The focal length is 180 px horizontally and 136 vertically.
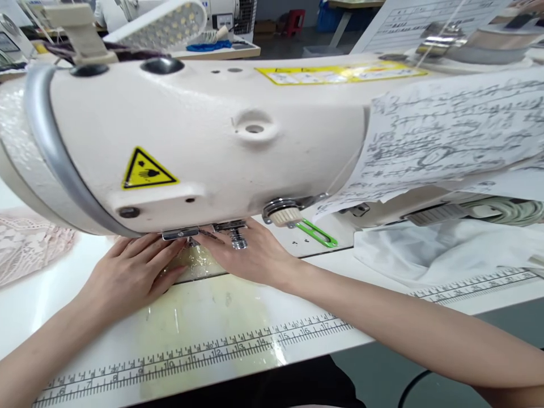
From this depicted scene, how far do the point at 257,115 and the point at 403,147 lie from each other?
70 mm

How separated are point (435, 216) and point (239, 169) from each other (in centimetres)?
26.4

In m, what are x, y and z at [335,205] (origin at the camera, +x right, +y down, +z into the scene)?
(0.043, 0.002, 0.154)

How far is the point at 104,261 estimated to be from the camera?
0.17m

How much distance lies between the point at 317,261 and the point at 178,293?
0.657ft

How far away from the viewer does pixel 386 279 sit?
294mm

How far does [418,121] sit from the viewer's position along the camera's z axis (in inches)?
3.84

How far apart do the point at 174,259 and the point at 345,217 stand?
0.28 meters

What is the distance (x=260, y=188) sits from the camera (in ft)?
0.28

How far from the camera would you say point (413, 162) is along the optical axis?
0.11m

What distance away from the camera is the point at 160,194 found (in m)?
0.06

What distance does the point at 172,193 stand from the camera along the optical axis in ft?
0.21

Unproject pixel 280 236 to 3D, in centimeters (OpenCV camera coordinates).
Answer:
(1.1, 6.7, 29.8)

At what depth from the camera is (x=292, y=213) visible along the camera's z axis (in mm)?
95

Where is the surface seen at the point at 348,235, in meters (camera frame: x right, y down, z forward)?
(0.109, 0.064, 0.328)

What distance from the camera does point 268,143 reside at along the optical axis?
7.2cm
